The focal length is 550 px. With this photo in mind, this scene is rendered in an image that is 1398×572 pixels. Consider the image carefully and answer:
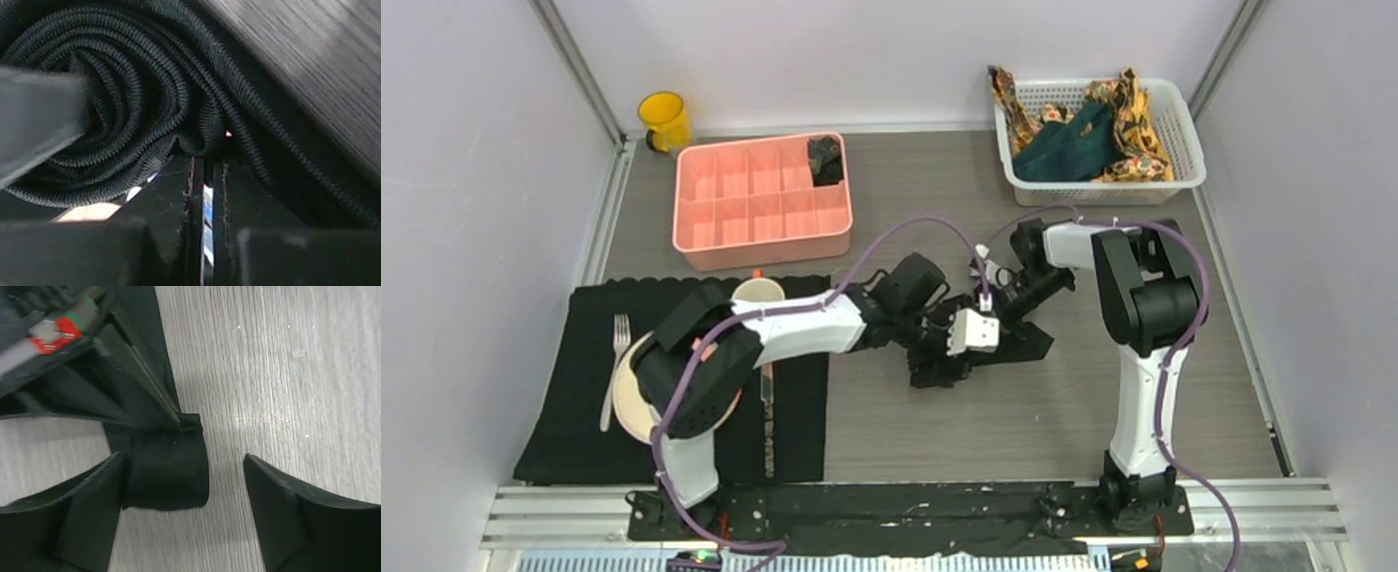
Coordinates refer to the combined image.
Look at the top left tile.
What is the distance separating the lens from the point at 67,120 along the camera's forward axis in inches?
4.56

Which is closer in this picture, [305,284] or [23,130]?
[305,284]

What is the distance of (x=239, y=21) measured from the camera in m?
0.099

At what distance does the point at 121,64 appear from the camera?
0.404 feet

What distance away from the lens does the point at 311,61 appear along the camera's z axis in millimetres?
85

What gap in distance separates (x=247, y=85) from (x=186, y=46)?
20mm

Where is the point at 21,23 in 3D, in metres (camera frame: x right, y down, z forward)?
(-0.040, -0.029, 0.130)

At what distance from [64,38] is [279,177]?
0.191ft

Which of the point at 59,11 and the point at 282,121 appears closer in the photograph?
the point at 282,121

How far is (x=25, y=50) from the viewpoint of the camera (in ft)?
0.422

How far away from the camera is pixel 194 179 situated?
0.377ft

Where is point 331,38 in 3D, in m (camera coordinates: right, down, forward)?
(0.020, -0.015, 0.074)

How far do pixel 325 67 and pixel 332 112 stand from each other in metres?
0.012

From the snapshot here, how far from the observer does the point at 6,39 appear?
130 mm

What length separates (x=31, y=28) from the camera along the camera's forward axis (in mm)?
128

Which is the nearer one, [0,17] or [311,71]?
[311,71]

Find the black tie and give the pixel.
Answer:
(101, 98)

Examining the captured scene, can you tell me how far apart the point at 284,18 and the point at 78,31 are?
57mm
